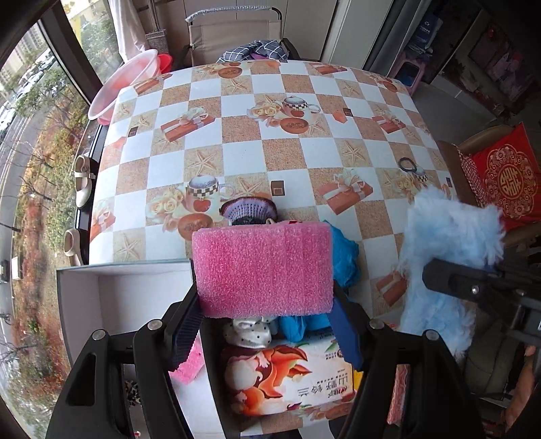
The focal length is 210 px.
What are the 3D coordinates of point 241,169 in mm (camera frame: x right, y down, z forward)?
(-37, -95, 312)

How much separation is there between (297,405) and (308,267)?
20.6 cm

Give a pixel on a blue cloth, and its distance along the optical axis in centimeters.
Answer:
(343,260), 23.1 centimeters

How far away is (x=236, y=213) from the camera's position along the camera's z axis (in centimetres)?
25.7

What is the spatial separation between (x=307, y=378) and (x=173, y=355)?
0.628 ft

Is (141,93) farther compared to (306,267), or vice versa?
(141,93)

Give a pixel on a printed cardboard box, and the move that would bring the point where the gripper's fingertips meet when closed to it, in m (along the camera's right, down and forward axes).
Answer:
(291, 382), offset (0.029, 0.134, 0.055)

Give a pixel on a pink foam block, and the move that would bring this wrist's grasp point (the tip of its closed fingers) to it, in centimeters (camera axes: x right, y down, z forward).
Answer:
(263,270), offset (-0.1, -1.6, -3.5)

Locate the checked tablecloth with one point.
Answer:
[271,142]

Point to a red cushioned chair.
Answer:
(504, 179)

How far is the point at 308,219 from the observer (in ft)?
0.98

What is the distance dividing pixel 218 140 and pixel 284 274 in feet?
0.98

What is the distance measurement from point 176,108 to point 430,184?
55.2 centimetres

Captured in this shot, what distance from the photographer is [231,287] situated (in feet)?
0.32

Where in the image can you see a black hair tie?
[407,164]

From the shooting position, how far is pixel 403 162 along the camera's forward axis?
1.118ft

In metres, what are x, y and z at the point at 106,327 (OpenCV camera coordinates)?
(-0.257, 0.156, 0.233)

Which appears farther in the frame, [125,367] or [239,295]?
[125,367]

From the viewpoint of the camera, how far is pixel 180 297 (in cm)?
25.9

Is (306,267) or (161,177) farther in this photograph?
(161,177)

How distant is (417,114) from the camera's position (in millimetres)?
390

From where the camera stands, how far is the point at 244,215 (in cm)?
25.0

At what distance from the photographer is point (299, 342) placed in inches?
8.43
